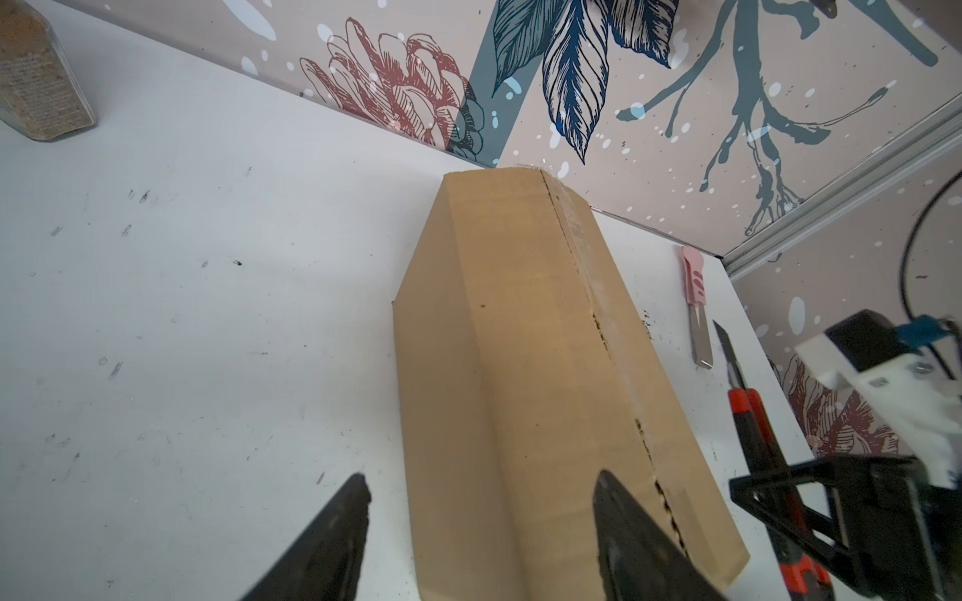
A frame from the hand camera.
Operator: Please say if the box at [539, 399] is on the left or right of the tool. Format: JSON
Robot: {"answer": "right"}
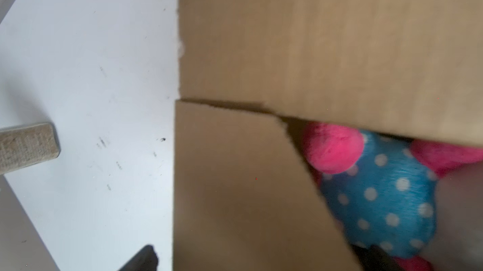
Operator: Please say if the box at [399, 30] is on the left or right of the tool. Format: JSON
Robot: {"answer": "right"}
